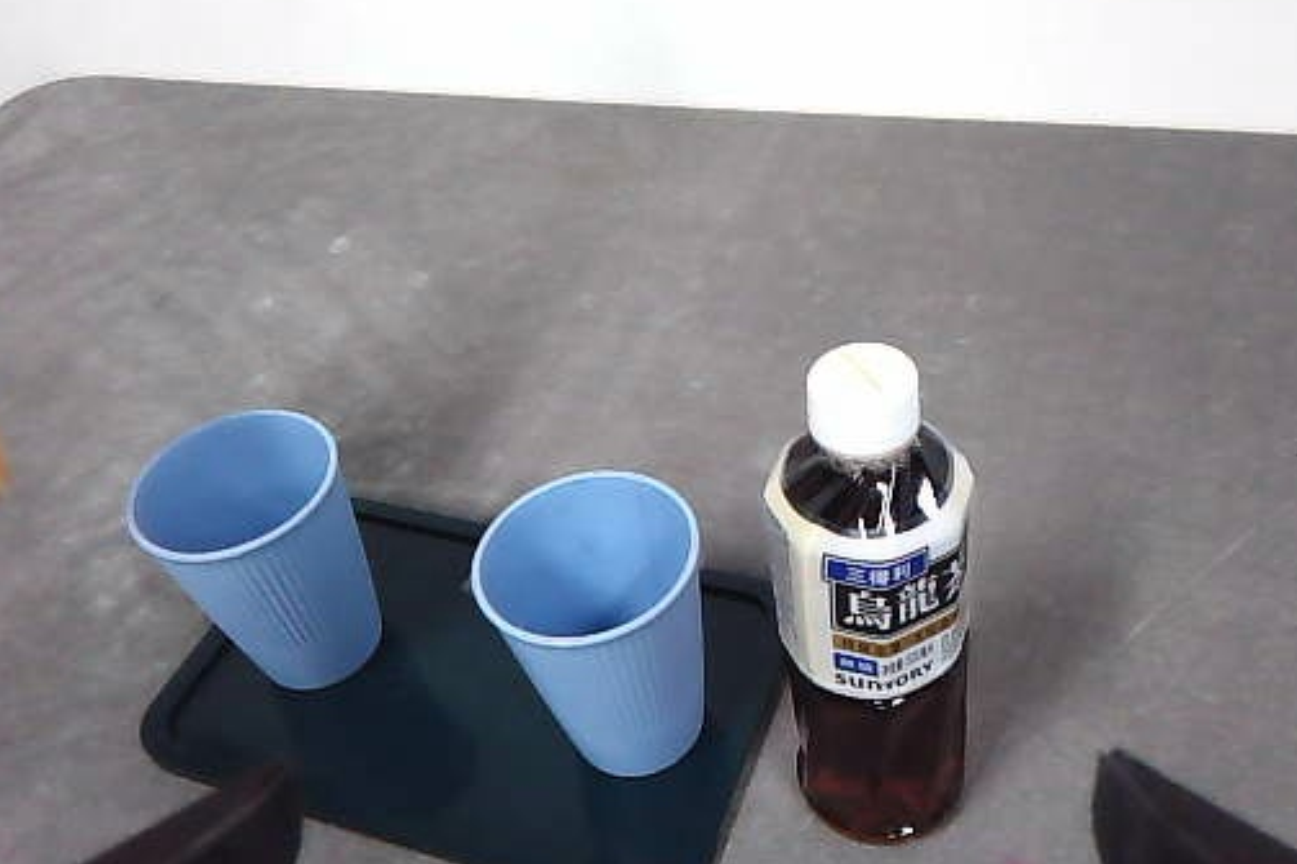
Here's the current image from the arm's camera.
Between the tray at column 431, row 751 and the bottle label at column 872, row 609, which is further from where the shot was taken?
The tray
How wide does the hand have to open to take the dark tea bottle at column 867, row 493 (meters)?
0.056 meters
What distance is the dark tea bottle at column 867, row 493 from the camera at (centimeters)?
32.3 centimeters
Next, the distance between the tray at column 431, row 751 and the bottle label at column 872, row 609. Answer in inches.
9.3 inches
